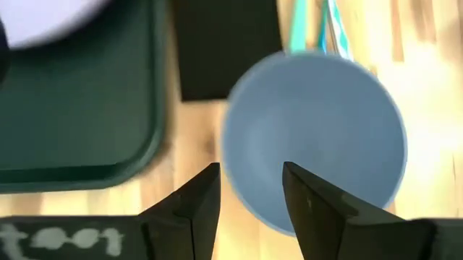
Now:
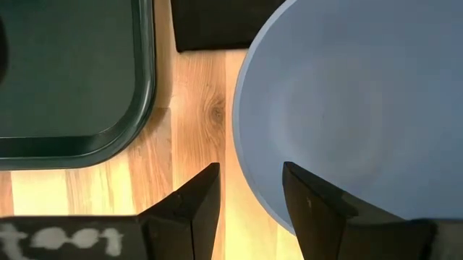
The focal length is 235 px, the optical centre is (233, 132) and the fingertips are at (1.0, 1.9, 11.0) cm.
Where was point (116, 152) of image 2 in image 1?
[134, 175]
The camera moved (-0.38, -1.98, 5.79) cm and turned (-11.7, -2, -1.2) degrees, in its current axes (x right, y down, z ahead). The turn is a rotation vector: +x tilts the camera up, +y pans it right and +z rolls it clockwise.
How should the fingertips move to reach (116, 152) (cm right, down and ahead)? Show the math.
Same point in image 1: (134, 175)
Lens distortion: small
With the camera's turn undone = (134, 175) rotated by (11.7, 2, 1.2) degrees = (145, 124)
Parallax in x = 145 − 116 = 29 px
Pixels from centre = 145 − 233 = -88 px
Depth = (focal length × move right − pixels from centre × move ahead) ÷ parallax = (235 × (-0.38) − (-88) × 5.79) ÷ 29 = (-89.3 − (-509.52)) ÷ 29 = 420.22 ÷ 29 = 14.5 cm
Right of the camera = (x − centre x) × depth ÷ focal length = (116 − 233) × 14.5 ÷ 235 = -7.2 cm
Down from the camera = (y − centre y) × depth ÷ focal length = (152 − 132) × 14.5 ÷ 235 = 1.2 cm
From the fingertips = (right, down, depth) − fingertips = (-7.2, 1.2, 14.5) − (1.0, 1.9, 11.0) = (-8.2, -0.7, 3.5) cm
Between the fingers? no
